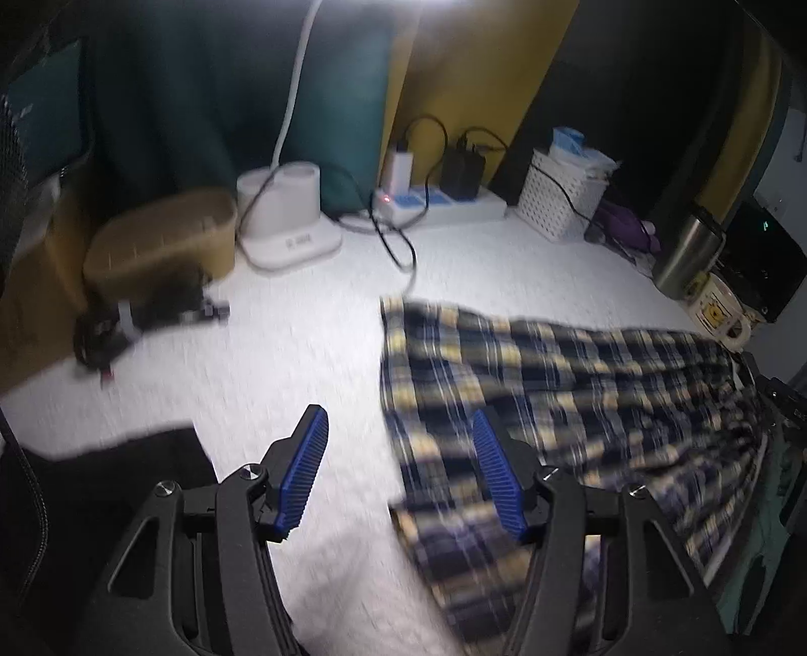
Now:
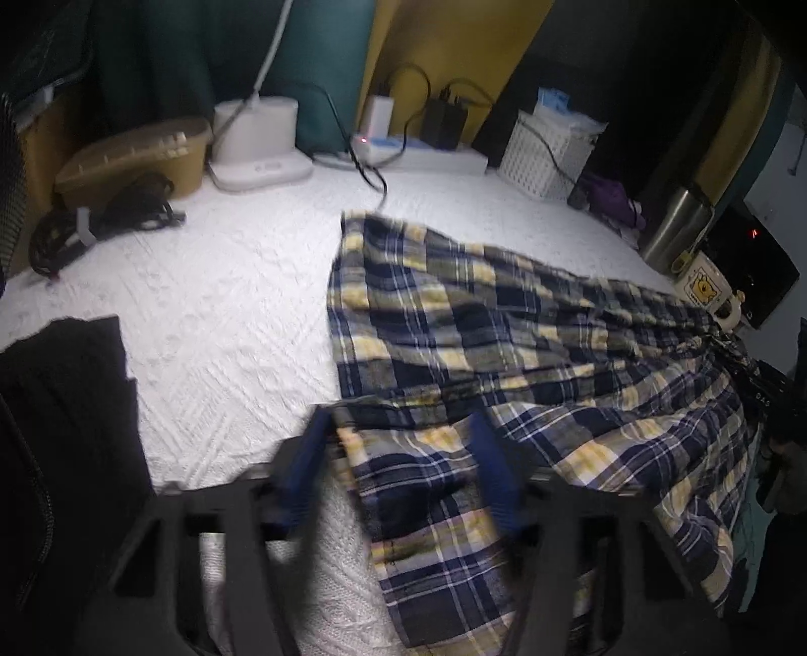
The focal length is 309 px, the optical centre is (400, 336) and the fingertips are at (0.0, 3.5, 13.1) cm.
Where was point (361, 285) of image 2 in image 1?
[409, 386]
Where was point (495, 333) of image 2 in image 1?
[521, 420]
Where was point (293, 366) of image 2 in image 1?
[361, 464]
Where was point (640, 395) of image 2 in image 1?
[648, 462]
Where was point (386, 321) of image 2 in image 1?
[431, 415]
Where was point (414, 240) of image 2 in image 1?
[448, 326]
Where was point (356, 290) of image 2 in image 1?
[405, 392]
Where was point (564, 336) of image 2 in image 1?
[579, 402]
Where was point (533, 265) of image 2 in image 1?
[554, 330]
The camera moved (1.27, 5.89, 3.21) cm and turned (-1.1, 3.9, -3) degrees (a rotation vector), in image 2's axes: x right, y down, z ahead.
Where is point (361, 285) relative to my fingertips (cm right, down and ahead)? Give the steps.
In image 1: (409, 386)
Lens distortion: small
With the camera's turn undone = (409, 386) rotated by (1.1, -3.9, 3) degrees = (386, 380)
Parallax in y = 380 - 285 = 95 px
Pixels from centre = 380 - 336 = 44 px
Depth = (focal length · move down - pixels from centre · move ahead) / parallax = (309 · 5.89 - 44 · 3.21) / 95 = (1820.01 - 141.24) / 95 = 1678.77 / 95 = 17.7 cm
Right of the camera = (x - centre x) · depth / focal length = (361 - 400) · 17.7 / 309 = -2.2 cm
Down from the camera = (y - centre y) · depth / focal length = (285 - 336) · 17.7 / 309 = -2.9 cm
From the fingertips = (right, down, depth) - fingertips = (-2.2, -2.9, 17.7) - (0.0, 3.5, 13.1) = (-2.2, -6.4, 4.6) cm
Between the fingers? no
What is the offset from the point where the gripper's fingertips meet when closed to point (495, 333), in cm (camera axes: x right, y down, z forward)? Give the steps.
In image 1: (521, 420)
Lens distortion: too large to triangulate
Estimated depth ≈ 17.0 cm
Right of the camera ≈ 5.4 cm
Down from the camera ≈ -0.2 cm
From the fingertips = (right, down, depth) - fingertips = (5.4, -0.2, 17.0) - (0.0, 3.5, 13.1) = (5.4, -3.7, 3.9) cm
Between the fingers? no
